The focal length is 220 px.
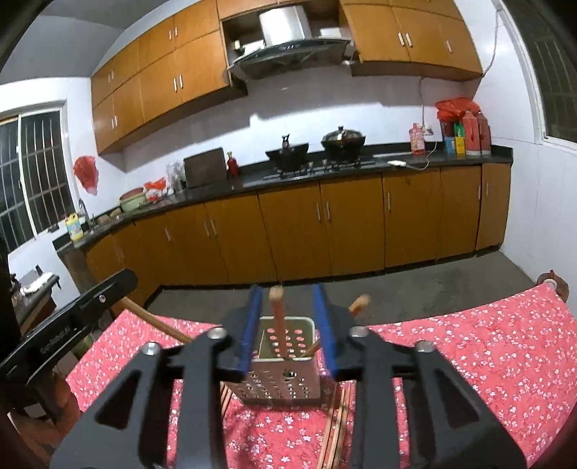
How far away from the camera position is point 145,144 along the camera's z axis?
189.0 centimetres

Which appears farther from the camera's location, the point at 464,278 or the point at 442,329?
the point at 464,278

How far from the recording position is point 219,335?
0.07m

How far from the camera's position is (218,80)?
1.26 metres

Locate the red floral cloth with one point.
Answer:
[469, 354]

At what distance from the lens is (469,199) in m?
1.15

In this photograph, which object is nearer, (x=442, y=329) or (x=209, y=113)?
(x=442, y=329)

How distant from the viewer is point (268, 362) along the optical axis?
8.03 inches

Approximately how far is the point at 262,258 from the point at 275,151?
74.2 cm

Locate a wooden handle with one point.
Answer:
[155,319]

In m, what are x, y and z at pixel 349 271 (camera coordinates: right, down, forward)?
(0.423, 0.255, 1.494)

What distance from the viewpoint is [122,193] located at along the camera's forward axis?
6.559ft

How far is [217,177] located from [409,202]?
1.54 meters

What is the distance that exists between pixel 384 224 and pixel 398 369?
1390 mm

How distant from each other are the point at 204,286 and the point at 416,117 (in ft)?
7.70

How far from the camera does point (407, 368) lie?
61 mm

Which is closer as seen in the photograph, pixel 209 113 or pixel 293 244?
pixel 293 244

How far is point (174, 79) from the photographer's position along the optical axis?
1.26m

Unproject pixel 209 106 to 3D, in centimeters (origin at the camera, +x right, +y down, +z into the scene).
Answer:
(-69.7, -112.4, 164.9)
